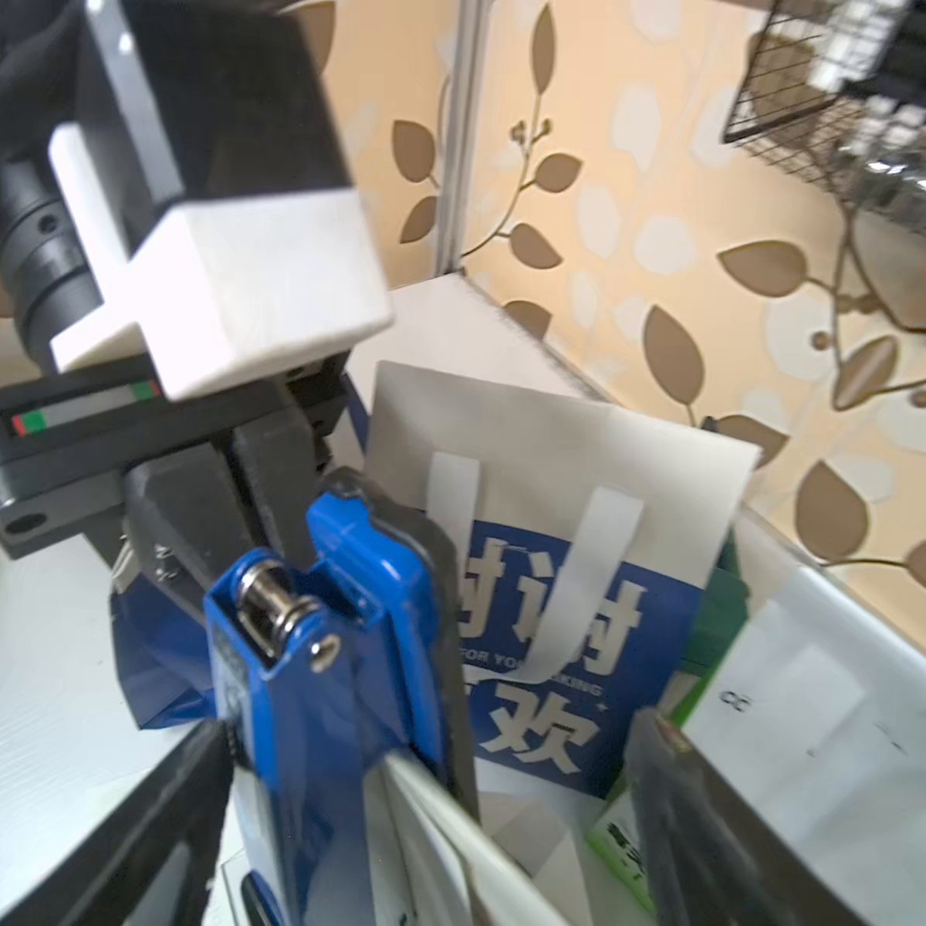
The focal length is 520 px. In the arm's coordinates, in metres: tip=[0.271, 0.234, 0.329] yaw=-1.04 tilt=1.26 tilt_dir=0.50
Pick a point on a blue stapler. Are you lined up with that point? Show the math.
Blue stapler: at (307, 680)
Spot straight below the gripper: (424, 748)
Gap right in the picture: about -0.020 m
Gap up in the picture: about 0.001 m
Picture right, in the arm's axes = (cos(yaw), sin(yaw)) = (cos(-1.04), sin(-1.04)) = (0.506, -0.862)
Picture up, in the arm's axes = (-sin(yaw), cos(yaw)) = (0.862, 0.506)
Move = gap right * picture right + gap up * picture up = -0.020 * (0.506, -0.862) + 0.001 * (0.862, 0.506) = (-0.009, 0.018) m
New position = tip + move = (0.271, 0.234) + (-0.009, 0.018) = (0.262, 0.252) m
Length of the move = sqrt((-0.009)^2 + 0.018^2) = 0.02012 m
Lined up (within 0.02 m)? 0.02012 >= 0.02, so no
